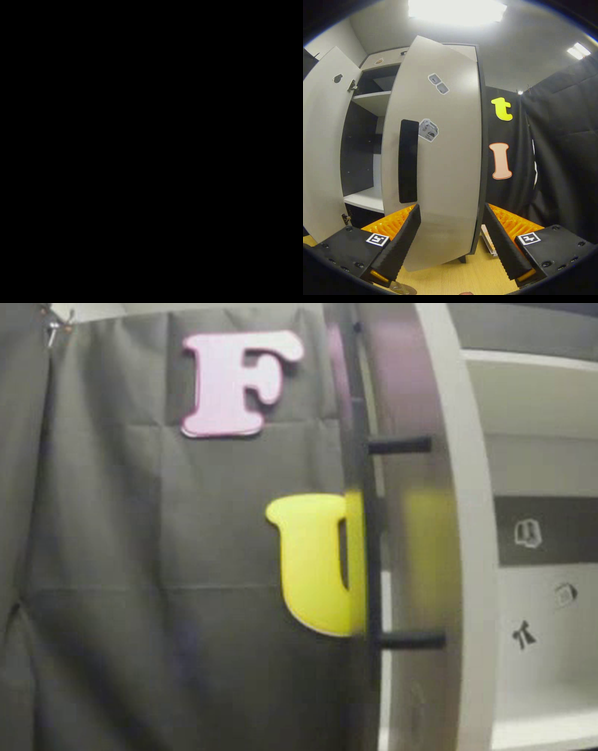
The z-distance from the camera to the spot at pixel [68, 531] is 37 in.
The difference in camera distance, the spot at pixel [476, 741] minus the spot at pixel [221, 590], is -30 in.
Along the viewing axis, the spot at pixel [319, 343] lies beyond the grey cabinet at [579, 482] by 14 in.
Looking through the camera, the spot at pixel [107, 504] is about 38 in away.
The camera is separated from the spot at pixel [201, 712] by 35 in.
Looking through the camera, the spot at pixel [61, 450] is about 39 in away.
